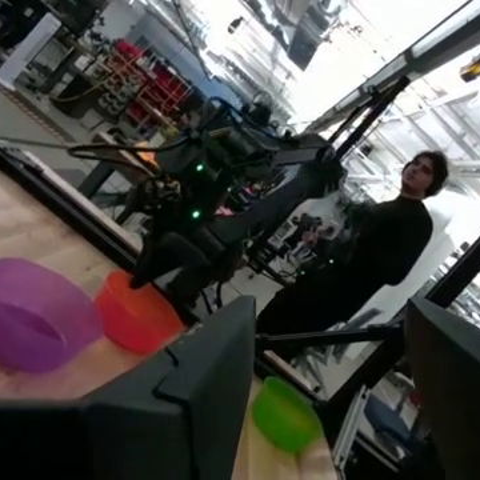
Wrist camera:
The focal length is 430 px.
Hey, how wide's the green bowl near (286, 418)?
4.2 inches.
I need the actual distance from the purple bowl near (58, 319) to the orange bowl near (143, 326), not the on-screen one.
4.2 inches.
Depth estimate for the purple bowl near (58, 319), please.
17.6 inches.
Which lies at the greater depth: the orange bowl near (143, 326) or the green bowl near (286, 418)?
The green bowl.
